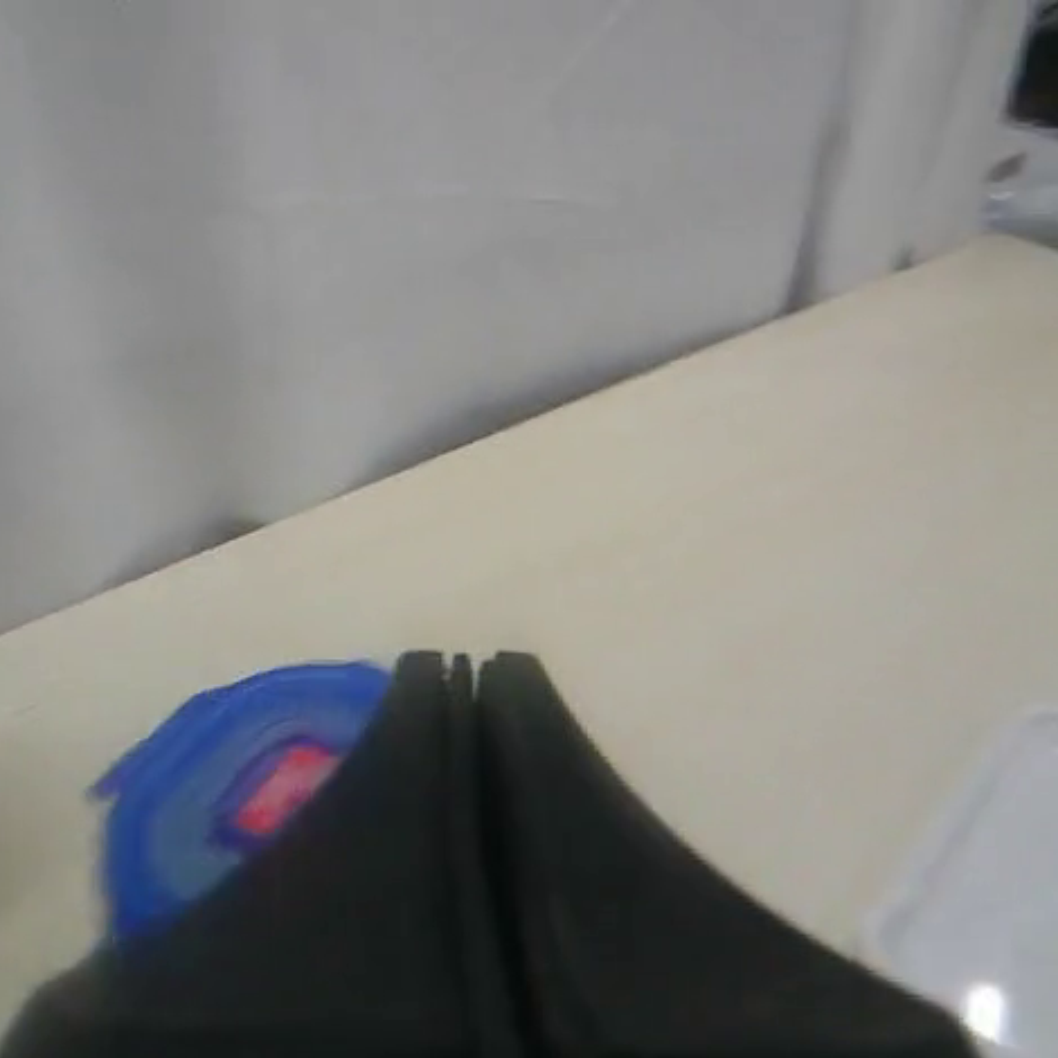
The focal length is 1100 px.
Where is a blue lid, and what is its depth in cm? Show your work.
Position in the image: (208, 788)
Endpoints: (104, 879), (357, 662)
Apparent size = √((357 − 104)² + (879 − 662)²) = 333 px
True size ≈ 8.0 cm
Depth = focal length × true size / apparent size = 1100 × 8.0 / 333 = 26.4 cm
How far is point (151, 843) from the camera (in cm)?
24.3
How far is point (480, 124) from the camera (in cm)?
61.6
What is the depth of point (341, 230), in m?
0.587
